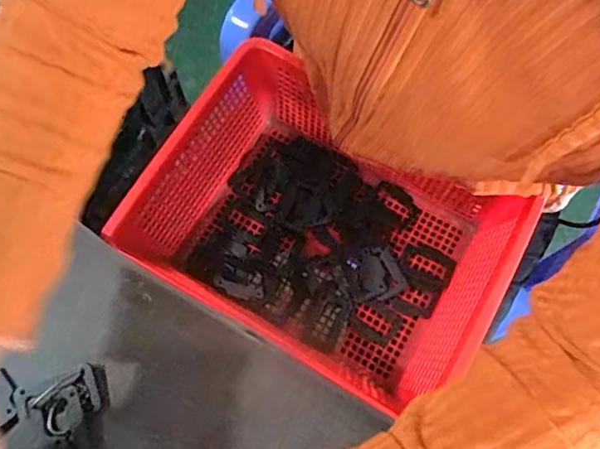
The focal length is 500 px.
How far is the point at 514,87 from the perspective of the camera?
21.7cm

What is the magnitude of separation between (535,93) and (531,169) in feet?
0.143

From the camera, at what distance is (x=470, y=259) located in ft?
1.563

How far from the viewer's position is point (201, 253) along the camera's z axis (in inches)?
19.86

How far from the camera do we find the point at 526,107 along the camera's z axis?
0.718ft

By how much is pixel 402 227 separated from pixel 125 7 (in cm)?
32.7

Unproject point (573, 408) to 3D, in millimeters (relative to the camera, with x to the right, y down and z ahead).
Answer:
(136, 91, 240)

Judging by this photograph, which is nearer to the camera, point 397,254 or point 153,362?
point 153,362

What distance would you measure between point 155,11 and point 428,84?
0.167 meters

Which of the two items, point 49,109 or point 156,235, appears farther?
point 156,235

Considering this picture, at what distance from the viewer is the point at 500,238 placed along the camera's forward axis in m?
0.435

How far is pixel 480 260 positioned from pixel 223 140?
273mm

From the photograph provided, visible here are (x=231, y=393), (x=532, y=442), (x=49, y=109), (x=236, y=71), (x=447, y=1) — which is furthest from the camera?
(x=236, y=71)

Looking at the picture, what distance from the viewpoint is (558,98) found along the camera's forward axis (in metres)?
0.205

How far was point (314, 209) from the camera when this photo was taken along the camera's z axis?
1.689 ft

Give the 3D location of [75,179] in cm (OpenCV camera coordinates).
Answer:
(-12.7, -2.6, 29.0)

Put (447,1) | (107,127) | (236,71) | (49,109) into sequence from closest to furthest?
(447,1)
(49,109)
(107,127)
(236,71)

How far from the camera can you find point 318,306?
482mm

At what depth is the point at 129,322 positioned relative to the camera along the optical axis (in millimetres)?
357

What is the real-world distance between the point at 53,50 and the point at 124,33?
41mm

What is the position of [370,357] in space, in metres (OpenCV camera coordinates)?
(0.067, 0.127, 0.471)

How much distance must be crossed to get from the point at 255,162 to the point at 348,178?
10.3 centimetres
